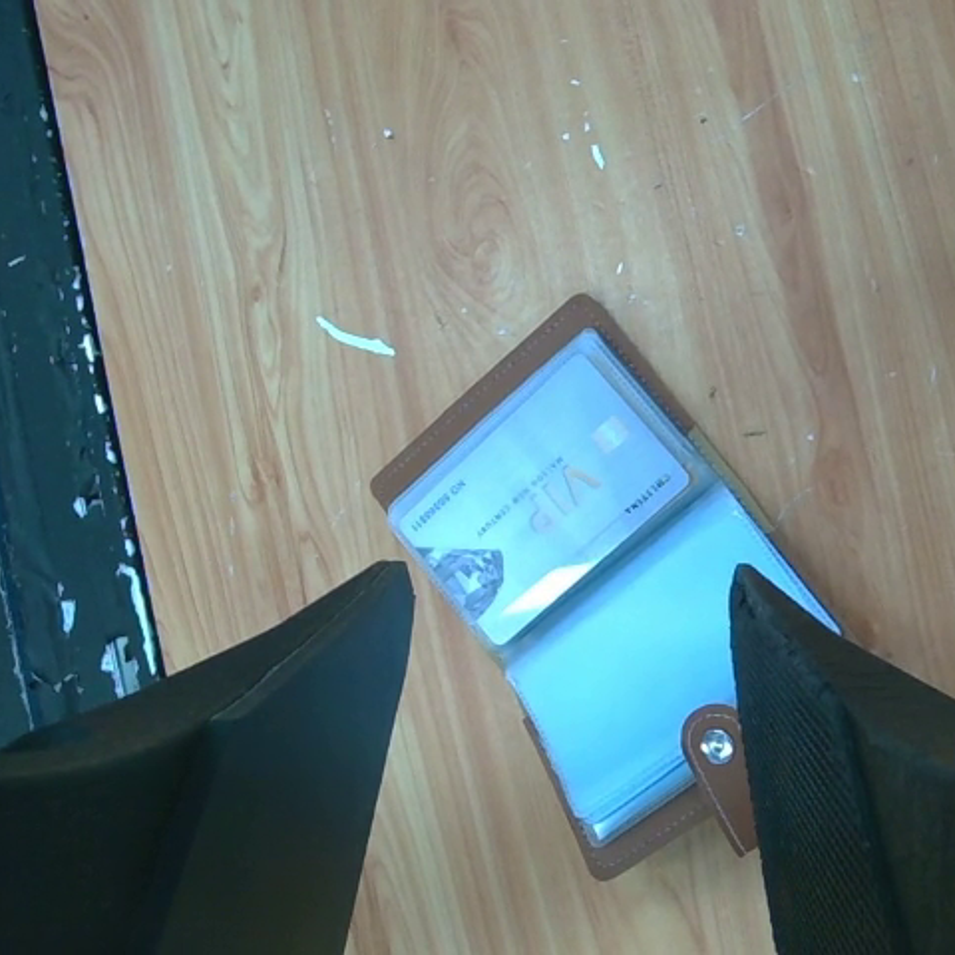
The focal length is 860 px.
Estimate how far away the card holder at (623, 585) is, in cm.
28.1
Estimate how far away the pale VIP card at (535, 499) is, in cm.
28.4
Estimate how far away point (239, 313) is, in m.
0.319
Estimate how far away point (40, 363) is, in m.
0.344
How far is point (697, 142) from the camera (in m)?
0.274
